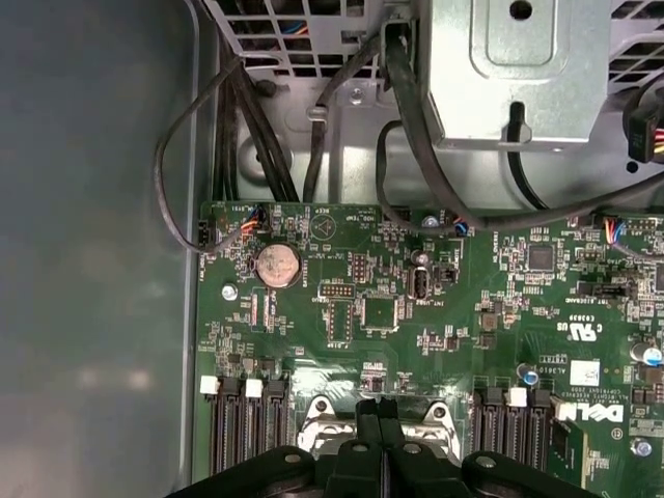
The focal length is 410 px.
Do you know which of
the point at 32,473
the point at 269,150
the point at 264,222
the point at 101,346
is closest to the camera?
the point at 32,473

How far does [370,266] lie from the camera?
0.640 feet

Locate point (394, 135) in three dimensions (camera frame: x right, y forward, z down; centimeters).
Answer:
(3.3, 20.8, -6.1)

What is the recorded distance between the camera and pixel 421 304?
0.194 m

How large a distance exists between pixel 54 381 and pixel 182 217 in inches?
3.65

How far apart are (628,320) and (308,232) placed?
0.154m

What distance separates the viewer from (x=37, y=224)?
10.1 cm

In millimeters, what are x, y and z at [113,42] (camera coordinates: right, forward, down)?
(-69, 130, -69)

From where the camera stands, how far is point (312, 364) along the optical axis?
197mm

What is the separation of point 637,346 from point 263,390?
173 millimetres

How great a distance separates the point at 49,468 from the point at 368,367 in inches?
5.02

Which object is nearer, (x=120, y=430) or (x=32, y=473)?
(x=32, y=473)

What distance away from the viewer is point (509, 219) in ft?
0.597

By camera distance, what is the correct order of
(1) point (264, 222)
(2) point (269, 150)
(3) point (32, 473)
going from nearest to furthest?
1. (3) point (32, 473)
2. (1) point (264, 222)
3. (2) point (269, 150)

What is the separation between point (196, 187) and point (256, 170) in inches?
1.30

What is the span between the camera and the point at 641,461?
0.188 m

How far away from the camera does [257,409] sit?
194mm

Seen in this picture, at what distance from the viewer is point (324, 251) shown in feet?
0.644

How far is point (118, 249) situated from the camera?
5.43 inches

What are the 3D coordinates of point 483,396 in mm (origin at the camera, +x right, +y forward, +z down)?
(68, 180, 62)

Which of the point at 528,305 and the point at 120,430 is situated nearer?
the point at 120,430

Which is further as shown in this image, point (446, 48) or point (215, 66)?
point (215, 66)

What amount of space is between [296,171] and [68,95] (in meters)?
0.117
